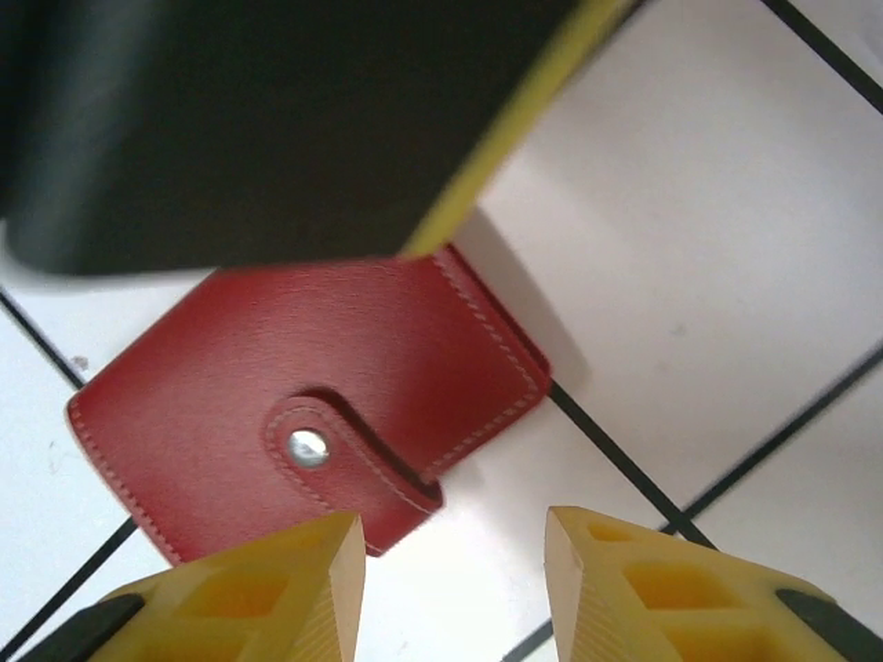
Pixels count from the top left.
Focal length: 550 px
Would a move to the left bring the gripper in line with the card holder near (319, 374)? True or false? true
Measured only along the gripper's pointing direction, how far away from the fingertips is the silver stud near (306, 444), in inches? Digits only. 1.4
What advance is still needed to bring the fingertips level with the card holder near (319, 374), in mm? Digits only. 43
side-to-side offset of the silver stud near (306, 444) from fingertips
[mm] left 34
